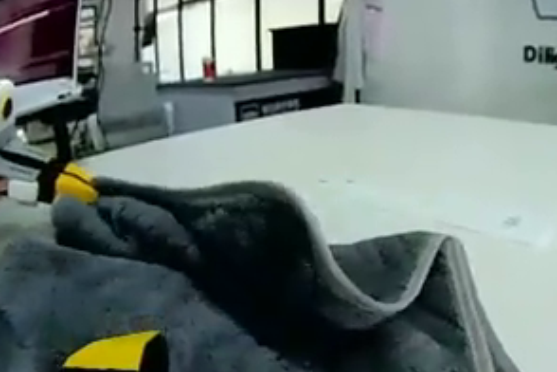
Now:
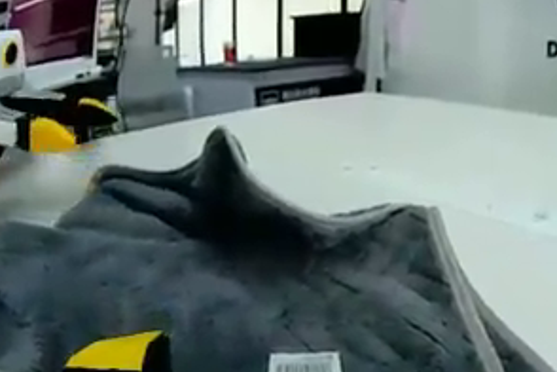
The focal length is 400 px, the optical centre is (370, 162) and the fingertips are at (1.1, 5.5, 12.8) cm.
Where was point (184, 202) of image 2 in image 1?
[185, 228]
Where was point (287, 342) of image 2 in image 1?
out of view
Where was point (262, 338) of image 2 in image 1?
out of view
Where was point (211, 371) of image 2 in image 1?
out of view
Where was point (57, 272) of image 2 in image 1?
[64, 294]
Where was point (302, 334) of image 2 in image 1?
out of view
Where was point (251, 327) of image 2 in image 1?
[248, 366]
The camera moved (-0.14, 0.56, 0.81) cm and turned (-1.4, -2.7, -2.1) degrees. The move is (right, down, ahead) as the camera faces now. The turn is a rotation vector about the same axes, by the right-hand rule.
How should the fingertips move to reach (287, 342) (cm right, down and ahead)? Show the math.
Match in image 1: out of view, so can't triangulate
Depth ≈ 16.8 cm
Right of the camera ≈ -3.9 cm
Down from the camera ≈ 8.3 cm
From the fingertips = (right, down, depth) - fingertips = (-3.9, 8.3, 16.8) - (1.1, 5.5, 12.8) = (-5.0, 2.8, 4.0) cm
Between the fingers? no
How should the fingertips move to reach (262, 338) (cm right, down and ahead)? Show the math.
Match in image 1: out of view, so can't triangulate
Depth ≈ 17.0 cm
Right of the camera ≈ -5.1 cm
Down from the camera ≈ 8.3 cm
From the fingertips = (right, down, depth) - fingertips = (-5.1, 8.3, 17.0) - (1.1, 5.5, 12.8) = (-6.2, 2.8, 4.2) cm
Between the fingers? no
